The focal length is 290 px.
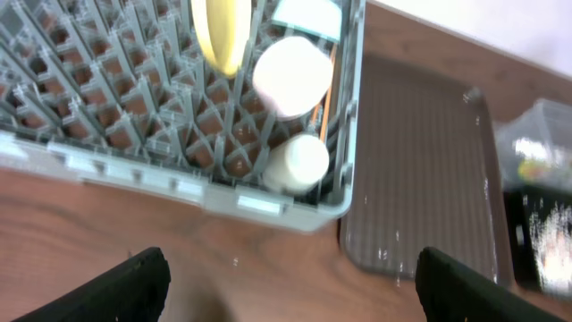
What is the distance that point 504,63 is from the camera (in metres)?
0.66

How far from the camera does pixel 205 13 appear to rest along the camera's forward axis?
0.32 meters

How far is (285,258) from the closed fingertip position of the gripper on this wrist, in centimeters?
31.7

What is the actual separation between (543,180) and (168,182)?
0.65m

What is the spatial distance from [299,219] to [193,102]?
226 millimetres

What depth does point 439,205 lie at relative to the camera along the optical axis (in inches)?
19.03

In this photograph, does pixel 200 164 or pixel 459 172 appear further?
pixel 459 172

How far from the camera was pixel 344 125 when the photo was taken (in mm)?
406

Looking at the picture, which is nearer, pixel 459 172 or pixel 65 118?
pixel 65 118

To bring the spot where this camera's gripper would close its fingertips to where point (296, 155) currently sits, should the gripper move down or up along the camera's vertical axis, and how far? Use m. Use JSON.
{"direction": "up", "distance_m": 0.042}

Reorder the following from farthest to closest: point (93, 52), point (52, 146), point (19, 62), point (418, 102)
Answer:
1. point (418, 102)
2. point (93, 52)
3. point (19, 62)
4. point (52, 146)

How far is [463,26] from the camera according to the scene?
656mm

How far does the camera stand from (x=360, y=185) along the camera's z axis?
46.3 centimetres

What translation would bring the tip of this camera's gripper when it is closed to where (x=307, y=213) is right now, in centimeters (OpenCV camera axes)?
(2.2, 2.6, 24.3)

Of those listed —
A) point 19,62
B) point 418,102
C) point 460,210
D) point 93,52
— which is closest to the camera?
point 19,62

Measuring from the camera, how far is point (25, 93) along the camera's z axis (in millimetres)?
307

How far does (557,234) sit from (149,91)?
0.71 meters

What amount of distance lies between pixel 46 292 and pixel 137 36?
1.141 ft

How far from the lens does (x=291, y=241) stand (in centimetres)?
40.7

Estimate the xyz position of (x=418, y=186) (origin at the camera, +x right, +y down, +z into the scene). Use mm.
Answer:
(219, 41, 487)

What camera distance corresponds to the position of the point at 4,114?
0.36 m

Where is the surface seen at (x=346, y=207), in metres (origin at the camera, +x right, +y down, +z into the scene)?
(0.067, 0.053, 0.335)

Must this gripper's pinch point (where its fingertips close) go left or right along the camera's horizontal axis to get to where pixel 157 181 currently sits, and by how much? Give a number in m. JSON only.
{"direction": "left", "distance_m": 0.147}

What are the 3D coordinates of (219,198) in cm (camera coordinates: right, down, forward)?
(-8.0, 4.2, 33.8)

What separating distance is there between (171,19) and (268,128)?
196 mm

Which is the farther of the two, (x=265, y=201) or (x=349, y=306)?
(x=349, y=306)

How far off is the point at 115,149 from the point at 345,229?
33.6 cm
